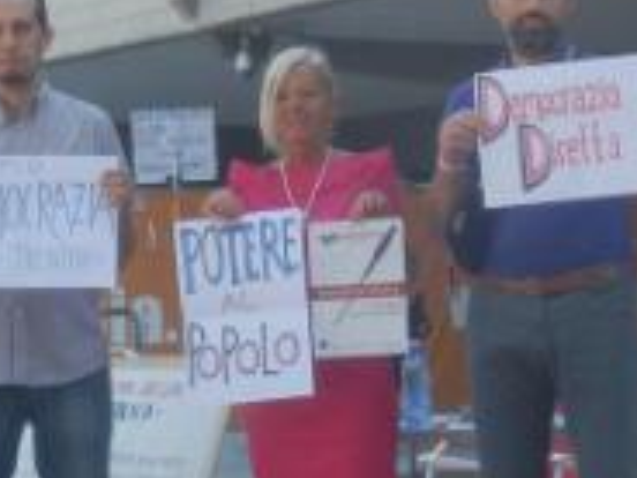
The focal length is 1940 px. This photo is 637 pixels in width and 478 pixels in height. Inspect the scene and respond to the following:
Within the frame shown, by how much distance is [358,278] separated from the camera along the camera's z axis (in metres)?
4.90

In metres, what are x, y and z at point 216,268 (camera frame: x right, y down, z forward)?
(-0.26, 0.08, 5.07)

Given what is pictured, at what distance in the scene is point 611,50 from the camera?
23535 mm

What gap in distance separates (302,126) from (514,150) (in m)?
0.66

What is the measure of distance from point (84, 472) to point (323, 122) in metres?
1.11

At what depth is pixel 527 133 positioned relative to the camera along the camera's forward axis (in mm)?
4621

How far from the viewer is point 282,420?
5.00 meters

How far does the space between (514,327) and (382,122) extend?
25.5 m

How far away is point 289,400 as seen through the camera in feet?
16.3

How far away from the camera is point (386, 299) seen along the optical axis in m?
4.89

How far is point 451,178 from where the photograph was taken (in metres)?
4.79

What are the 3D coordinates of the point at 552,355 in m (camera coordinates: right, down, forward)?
(0.57, 0.28, 4.69)

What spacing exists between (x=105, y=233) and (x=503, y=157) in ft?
3.74

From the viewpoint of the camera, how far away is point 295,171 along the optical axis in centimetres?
510

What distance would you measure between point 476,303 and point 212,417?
1.25 m

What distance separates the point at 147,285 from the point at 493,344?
11.8 m

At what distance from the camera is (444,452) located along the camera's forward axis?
813 cm

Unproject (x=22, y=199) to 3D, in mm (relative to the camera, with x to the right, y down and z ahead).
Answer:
(-762, -101, 5114)
